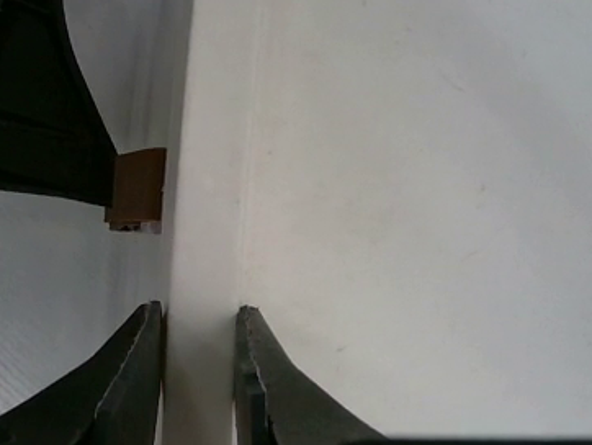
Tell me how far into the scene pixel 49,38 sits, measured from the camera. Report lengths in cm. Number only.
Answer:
20.2
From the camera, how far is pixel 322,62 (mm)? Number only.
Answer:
196
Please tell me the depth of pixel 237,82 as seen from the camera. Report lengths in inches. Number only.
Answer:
5.5
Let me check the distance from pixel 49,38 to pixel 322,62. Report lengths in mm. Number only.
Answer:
88
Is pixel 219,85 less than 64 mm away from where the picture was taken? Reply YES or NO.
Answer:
NO
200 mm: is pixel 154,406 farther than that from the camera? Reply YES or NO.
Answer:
NO
